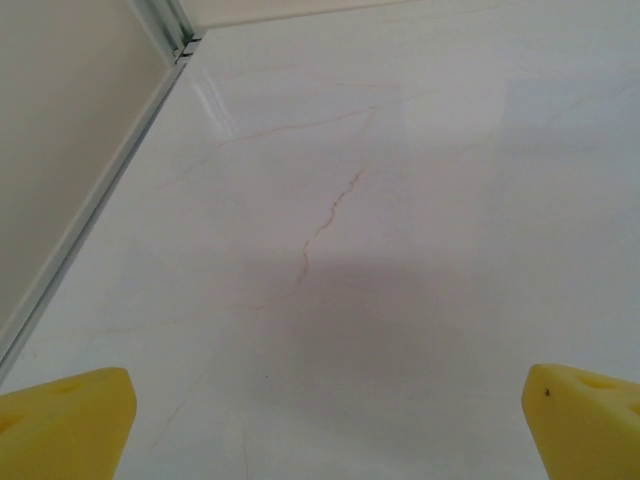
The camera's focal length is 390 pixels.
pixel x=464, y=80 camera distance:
30.1 cm
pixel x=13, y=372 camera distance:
24.9 cm
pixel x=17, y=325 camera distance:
27.4 cm
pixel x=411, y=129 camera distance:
28.7 cm
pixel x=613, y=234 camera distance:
20.7 cm
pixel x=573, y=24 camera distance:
30.4 cm
